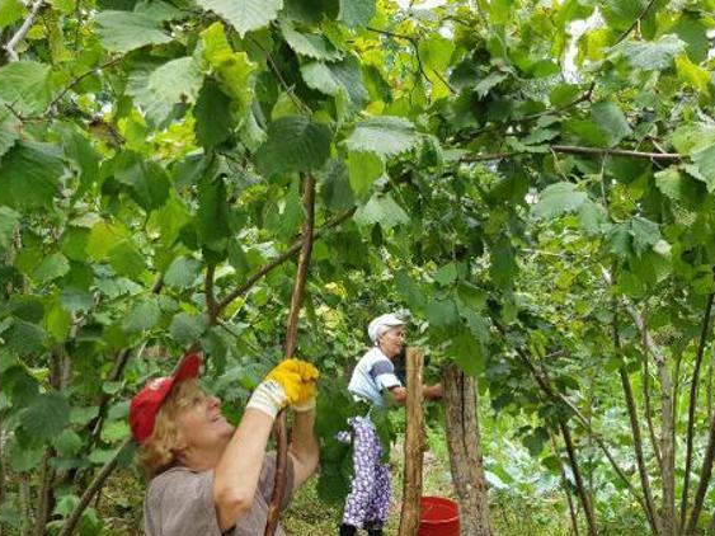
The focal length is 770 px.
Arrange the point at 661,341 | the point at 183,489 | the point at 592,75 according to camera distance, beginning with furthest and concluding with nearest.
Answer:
the point at 661,341
the point at 183,489
the point at 592,75

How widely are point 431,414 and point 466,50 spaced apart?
451cm

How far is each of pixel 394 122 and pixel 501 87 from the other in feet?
1.93

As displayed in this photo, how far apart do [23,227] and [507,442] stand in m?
7.22

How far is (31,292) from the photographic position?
7.03 feet

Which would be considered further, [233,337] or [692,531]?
[692,531]

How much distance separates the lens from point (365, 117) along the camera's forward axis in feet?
3.66

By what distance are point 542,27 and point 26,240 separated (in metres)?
1.30

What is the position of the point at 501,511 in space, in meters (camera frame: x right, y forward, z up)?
(1.19, 6.42, -2.02)

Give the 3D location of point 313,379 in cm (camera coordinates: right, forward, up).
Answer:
(-11, 183, -26)

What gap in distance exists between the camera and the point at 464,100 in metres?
1.54

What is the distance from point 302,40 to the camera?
88 centimetres

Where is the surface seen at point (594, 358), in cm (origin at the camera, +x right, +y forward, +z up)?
(119, 388, -45)

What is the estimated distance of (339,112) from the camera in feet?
3.14

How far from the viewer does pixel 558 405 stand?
3469 millimetres

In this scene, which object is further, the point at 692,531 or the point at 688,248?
the point at 692,531

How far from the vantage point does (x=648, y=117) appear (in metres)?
1.59

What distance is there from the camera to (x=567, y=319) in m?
3.95

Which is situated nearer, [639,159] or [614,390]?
[639,159]

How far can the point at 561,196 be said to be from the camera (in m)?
1.39

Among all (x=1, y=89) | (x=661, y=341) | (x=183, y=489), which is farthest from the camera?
(x=661, y=341)

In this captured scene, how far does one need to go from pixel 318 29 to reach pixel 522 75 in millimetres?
705

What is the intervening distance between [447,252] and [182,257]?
77 centimetres
